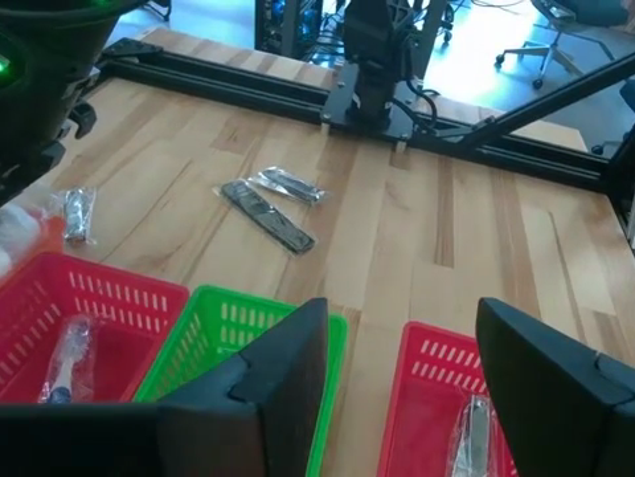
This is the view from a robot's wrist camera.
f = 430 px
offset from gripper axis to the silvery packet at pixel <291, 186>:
10.2 cm to the left and 5.1 cm down.
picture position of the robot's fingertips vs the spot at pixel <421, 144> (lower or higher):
Lower.
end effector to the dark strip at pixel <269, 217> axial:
33.5 cm.
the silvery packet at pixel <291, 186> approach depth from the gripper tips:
38.6 cm.
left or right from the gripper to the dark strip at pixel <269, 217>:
Left.
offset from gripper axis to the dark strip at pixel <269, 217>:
11.8 cm to the left and 7.4 cm down.
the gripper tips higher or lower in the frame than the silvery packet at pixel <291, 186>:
Lower.
